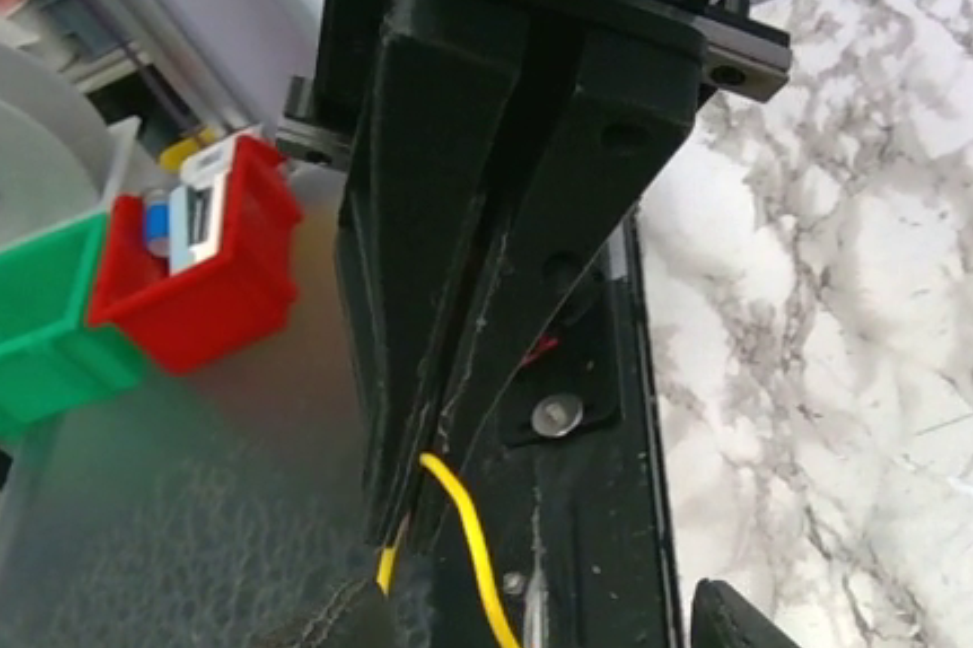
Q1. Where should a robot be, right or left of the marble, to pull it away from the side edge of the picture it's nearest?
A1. Left

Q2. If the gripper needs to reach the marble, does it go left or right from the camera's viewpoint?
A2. Right

